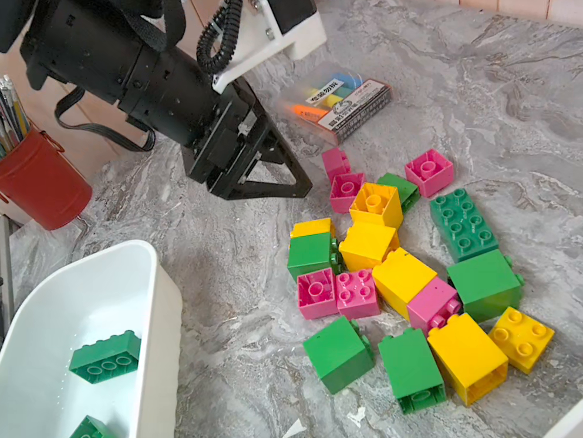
Prompt: Of the spot at pixel [356, 126] and the spot at pixel [312, 89], which has the smaller depth?
Response: The spot at pixel [356, 126]

Prompt: What's the depth to the highlighter pack @ [337, 98] in cm?
Response: 51.2 centimetres

Prompt: please estimate depth for the red pencil cup @ [36, 177]
[cm]
Response: 55.7 centimetres

Prompt: What's the distance from my viewpoint to the spot at pixel [23, 150] in cm?
Response: 54.2 centimetres

